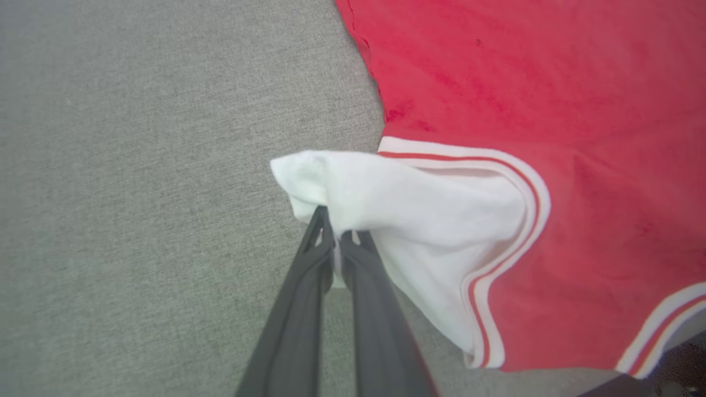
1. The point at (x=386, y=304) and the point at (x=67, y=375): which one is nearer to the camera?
point at (x=386, y=304)
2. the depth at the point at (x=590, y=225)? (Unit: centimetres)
13.7
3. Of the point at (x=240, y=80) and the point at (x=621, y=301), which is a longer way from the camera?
point at (x=240, y=80)
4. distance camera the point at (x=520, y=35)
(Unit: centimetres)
18.1
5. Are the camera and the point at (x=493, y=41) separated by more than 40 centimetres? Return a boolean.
false
